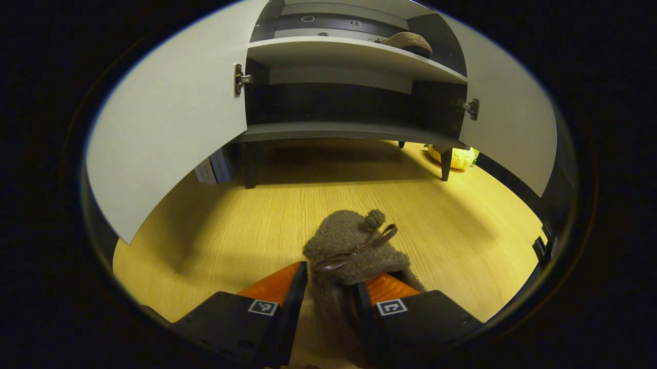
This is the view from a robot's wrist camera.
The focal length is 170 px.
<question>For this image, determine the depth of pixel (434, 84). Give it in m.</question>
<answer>Close to 0.293 m.</answer>
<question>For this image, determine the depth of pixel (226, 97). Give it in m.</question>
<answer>Close to 0.148 m.</answer>
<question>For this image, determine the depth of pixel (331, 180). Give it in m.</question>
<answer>Close to 0.339 m.</answer>
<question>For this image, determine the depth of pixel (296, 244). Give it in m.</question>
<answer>Close to 0.203 m.</answer>
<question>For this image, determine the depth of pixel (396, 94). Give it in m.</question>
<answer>Close to 0.422 m.</answer>
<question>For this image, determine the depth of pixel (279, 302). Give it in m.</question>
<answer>Close to 0.073 m.</answer>
